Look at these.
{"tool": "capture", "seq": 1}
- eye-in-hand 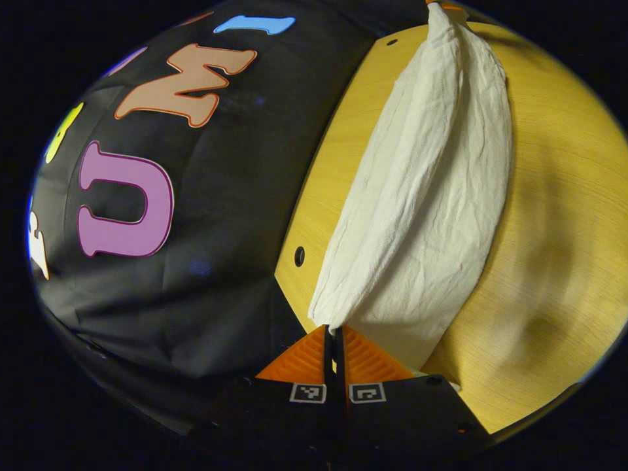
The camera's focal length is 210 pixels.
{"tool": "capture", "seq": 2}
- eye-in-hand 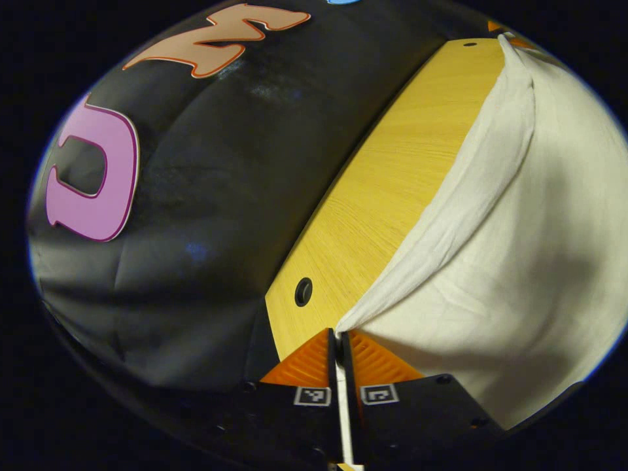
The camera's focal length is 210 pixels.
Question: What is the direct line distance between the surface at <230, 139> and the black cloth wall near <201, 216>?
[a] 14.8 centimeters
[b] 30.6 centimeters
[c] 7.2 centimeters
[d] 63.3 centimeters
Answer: [a]

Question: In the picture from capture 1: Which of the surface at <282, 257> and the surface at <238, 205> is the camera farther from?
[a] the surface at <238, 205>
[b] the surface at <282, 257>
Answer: [b]

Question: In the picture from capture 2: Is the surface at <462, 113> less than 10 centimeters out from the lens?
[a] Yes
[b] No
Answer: [b]

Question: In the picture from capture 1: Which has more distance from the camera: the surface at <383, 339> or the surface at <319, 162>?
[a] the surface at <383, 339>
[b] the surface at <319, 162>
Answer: [b]

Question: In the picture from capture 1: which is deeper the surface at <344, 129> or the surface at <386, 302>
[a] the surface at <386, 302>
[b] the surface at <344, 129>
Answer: [b]

